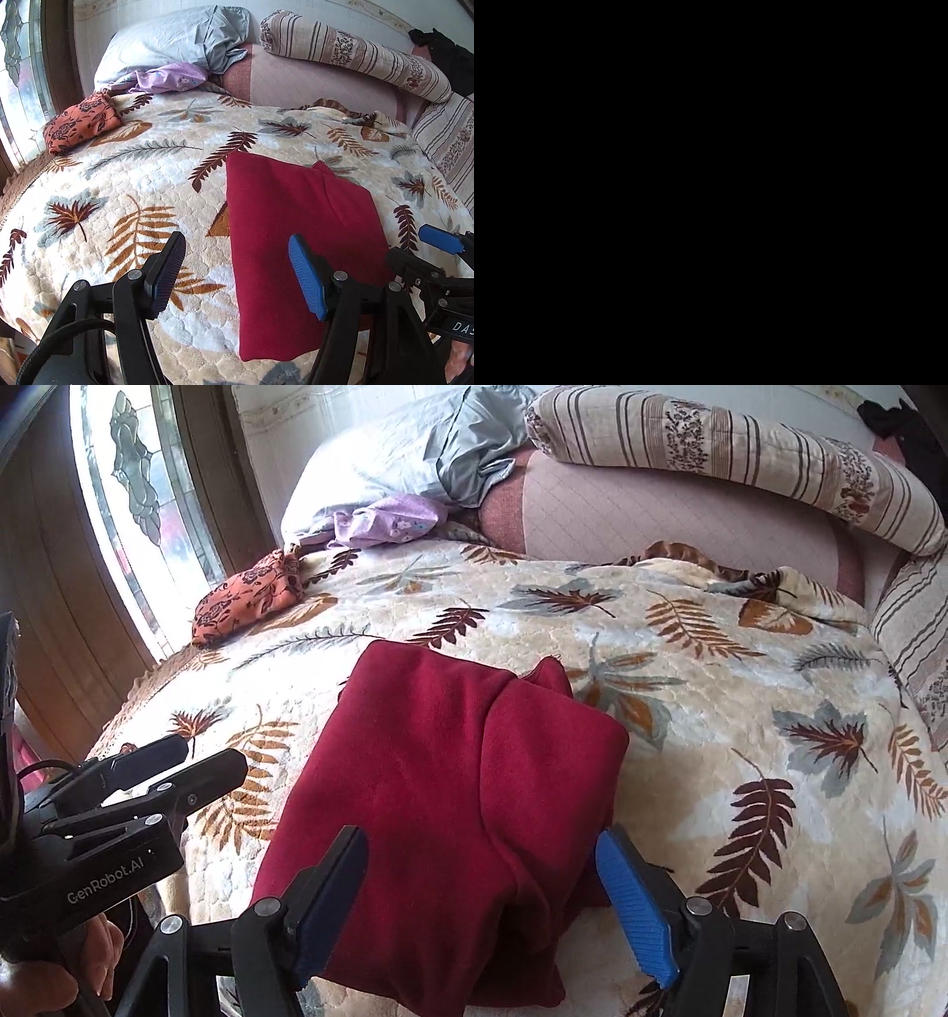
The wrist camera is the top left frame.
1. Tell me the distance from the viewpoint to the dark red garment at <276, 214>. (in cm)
Roughly 21.1 cm
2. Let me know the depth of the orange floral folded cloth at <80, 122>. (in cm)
Roughly 37.5 cm
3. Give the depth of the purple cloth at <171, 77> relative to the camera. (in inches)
Roughly 20.0 in
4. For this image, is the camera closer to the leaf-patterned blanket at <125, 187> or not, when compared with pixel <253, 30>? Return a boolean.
True
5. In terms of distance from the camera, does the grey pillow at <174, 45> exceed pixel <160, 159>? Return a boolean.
True
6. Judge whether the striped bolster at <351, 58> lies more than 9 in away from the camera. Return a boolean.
True
